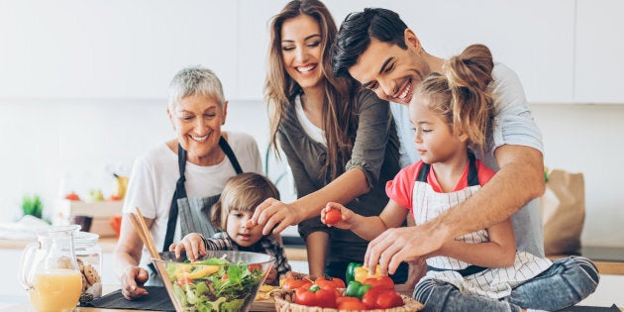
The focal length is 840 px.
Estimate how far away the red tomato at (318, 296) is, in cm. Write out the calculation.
Edge pixels: (294, 293), (336, 298)
Real size: about 8.6 cm
Size in pixels = sqrt((336 - 294)^2 + (298 - 293)^2) = 42 px
Depth = focal length * real size / size in pixels = 840 * 8.6 / 42 = 172.0 cm
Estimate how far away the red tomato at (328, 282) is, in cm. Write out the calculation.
Edge pixels: (313, 280), (345, 285)
Real size: about 7.4 cm
Size in pixels = sqrt((345 - 313)^2 + (285 - 280)^2) = 32 px
Depth = focal length * real size / size in pixels = 840 * 7.4 / 32 = 194.2 cm
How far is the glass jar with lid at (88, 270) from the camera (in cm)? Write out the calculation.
Edge pixels: (86, 232), (93, 299)
Real size: about 16.6 cm
Size in pixels = sqrt((93 - 86)^2 + (299 - 232)^2) = 67 px
Depth = focal length * real size / size in pixels = 840 * 16.6 / 67 = 208.1 cm
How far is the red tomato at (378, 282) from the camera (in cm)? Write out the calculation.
Edge pixels: (363, 281), (394, 286)
Real size: about 7.1 cm
Size in pixels = sqrt((394 - 363)^2 + (286 - 281)^2) = 31 px
Depth = focal length * real size / size in pixels = 840 * 7.1 / 31 = 192.4 cm
